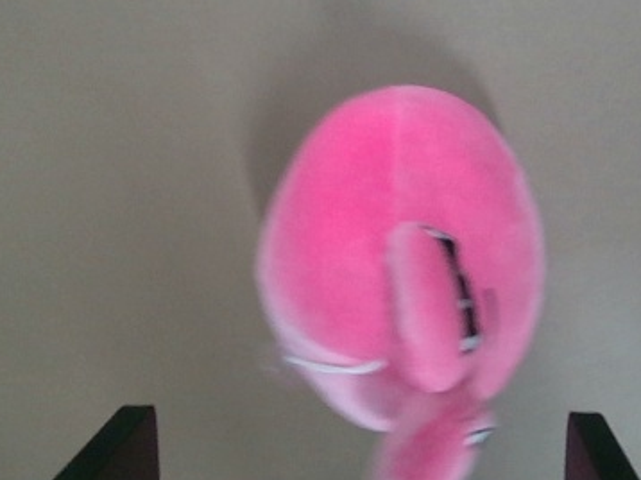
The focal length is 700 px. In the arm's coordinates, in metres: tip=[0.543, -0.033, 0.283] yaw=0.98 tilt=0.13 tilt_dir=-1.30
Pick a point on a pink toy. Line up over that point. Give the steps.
Pink toy: at (403, 242)
Going straight down, the gripper lands at: (397, 325)
Gap right in the picture ≈ 0.002 m
Gap up in the picture ≈ 0.028 m
Picture right, in the arm's axes = (cos(yaw), sin(yaw)) = (cos(0.98), sin(0.98)) = (0.557, 0.830)
Picture up, in the arm's axes = (-sin(yaw), cos(yaw)) = (-0.830, 0.557)
Move = gap right × picture right + gap up × picture up = 0.002 × (0.557, 0.830) + 0.028 × (-0.830, 0.557) = (-0.022, 0.017) m
New position = tip + move = (0.543, -0.033) + (-0.022, 0.017) = (0.521, -0.016) m
Length of the move = √((-0.022)² + 0.017²) = 0.028 m
Lined up to begin with (within 0.02 m)? 0.028 ≥ 0.02, so no
